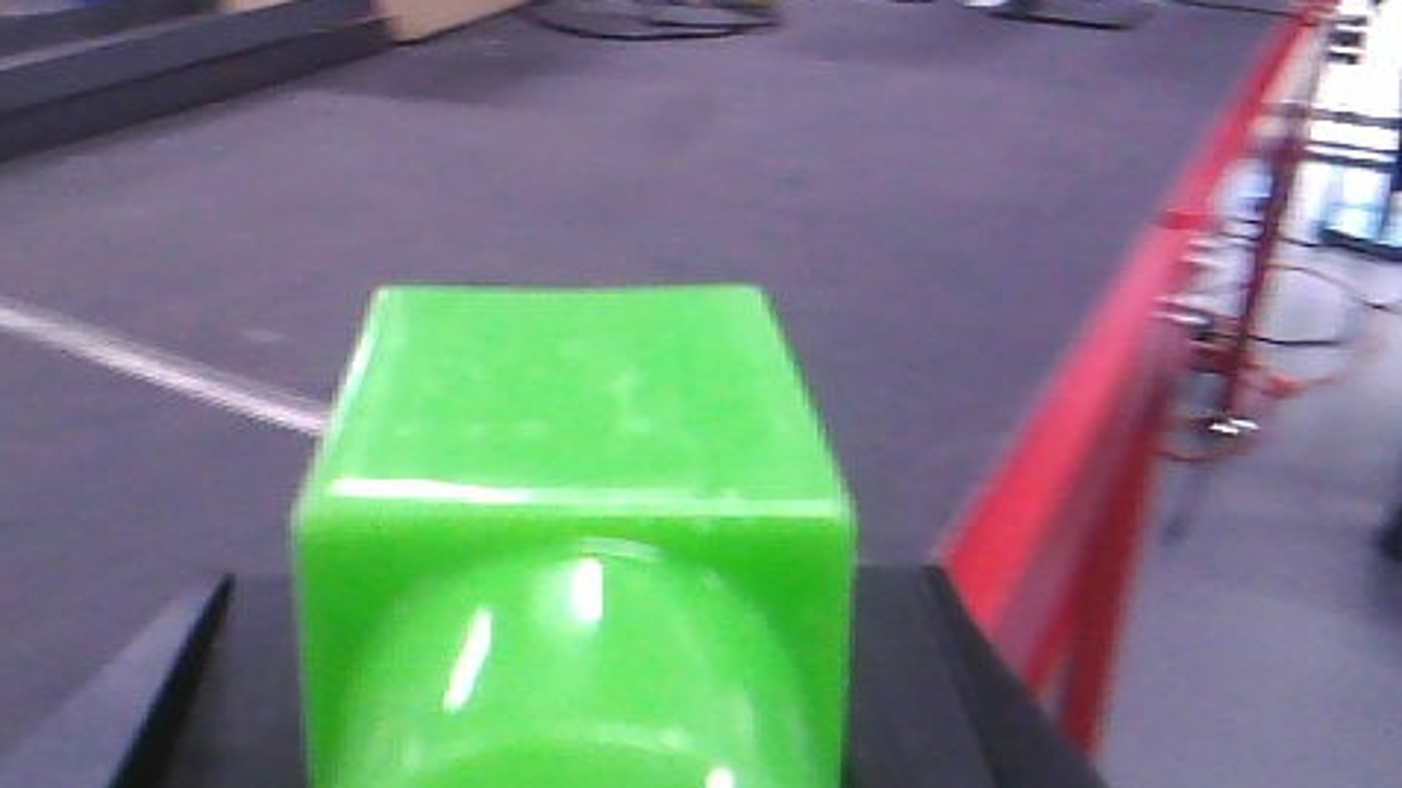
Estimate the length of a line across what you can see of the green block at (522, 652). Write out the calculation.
Physical size ≈ 3.5 cm
Edges: (301, 652), (850, 652)
Size in the image = 850 - 301 = 549 px
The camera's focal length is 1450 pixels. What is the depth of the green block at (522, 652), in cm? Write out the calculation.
Depth = focal length · physical size / size in the image = 1450 · 3.5 / 549 = 9.2 cm
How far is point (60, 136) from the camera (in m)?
1.304
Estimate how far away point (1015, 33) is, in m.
1.848
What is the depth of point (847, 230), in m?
1.159
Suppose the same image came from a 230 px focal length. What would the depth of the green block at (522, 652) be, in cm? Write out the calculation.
Depth = focal length · physical size / size in the image = 230 · 3.5 / 549 = 1.5 cm
